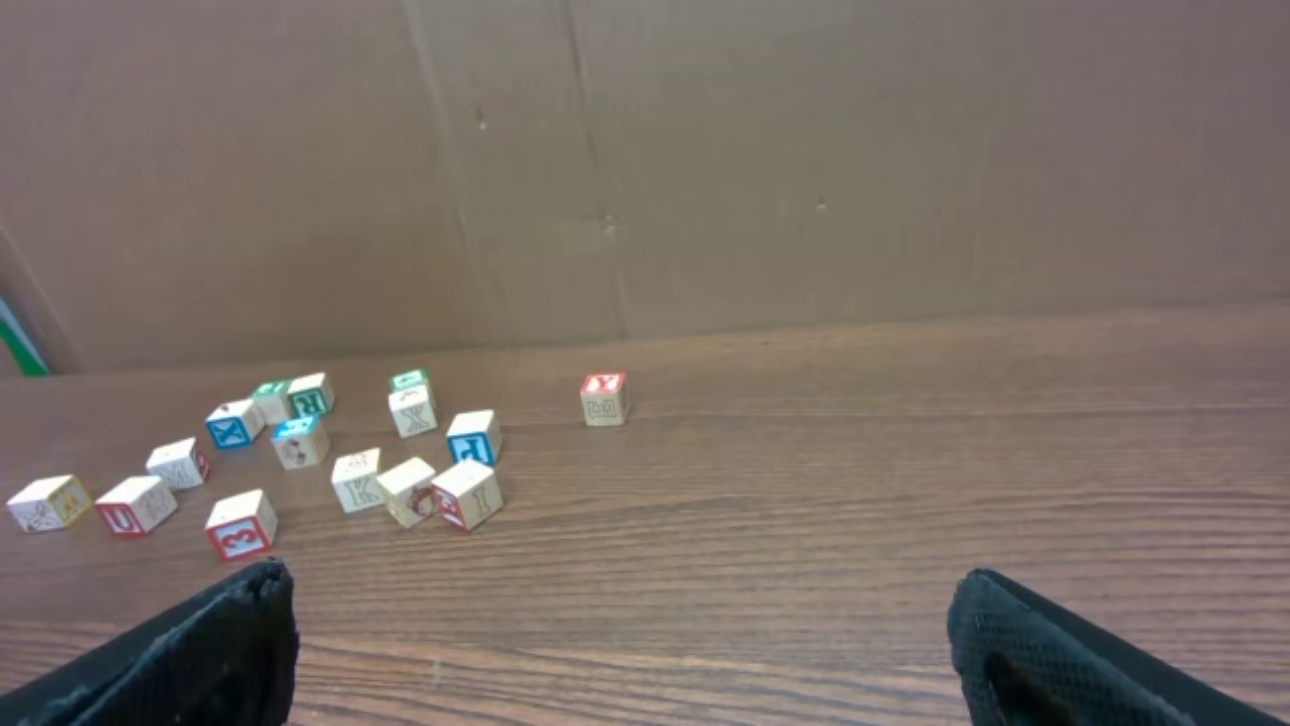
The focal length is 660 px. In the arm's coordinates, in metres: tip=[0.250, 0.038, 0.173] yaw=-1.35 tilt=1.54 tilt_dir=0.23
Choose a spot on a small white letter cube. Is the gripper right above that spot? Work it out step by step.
Small white letter cube: at (406, 482)
Going straight down, the gripper lands: below the picture
Offset right in the picture ~ -0.181 m
Offset up in the picture ~ 0.274 m
Picture right, in the arm's axes = (cos(yaw), sin(yaw)) = (cos(-1.35), sin(-1.35)) = (0.219, -0.976)
Picture up, in the arm's axes = (-sin(yaw), cos(yaw)) = (0.976, 0.219)
Move = offset right * picture right + offset up * picture up = -0.181 * (0.219, -0.976) + 0.274 * (0.976, 0.219) = (0.228, 0.237) m
Target = tip + move = (0.250, 0.038) + (0.228, 0.237) = (0.478, 0.275) m
Distance to move = sqrt(0.228**2 + 0.237**2) = 0.329 m
Lined up (within 0.02 m)? 0.329 >= 0.02, so no
